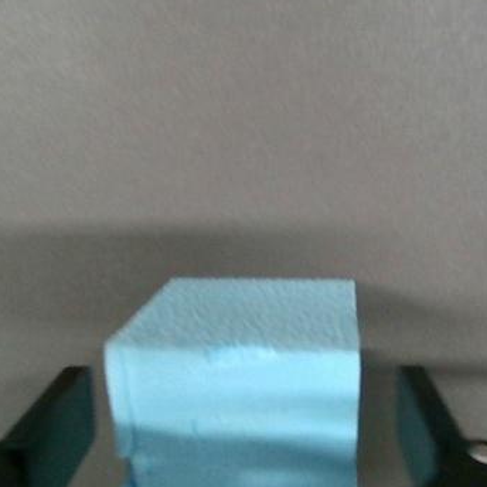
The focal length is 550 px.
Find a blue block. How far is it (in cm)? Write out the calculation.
Location: (232, 375)
Edge pixels: (112, 405), (357, 405)
Apparent span = 357 - 112 = 245 px
Actual span: about 5.3 cm
Distance = focal length * actual span / apparent span = 550 * 5.3 / 245 = 11.9 cm
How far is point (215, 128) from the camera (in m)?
0.171
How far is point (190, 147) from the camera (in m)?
0.173
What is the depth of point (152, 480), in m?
0.122
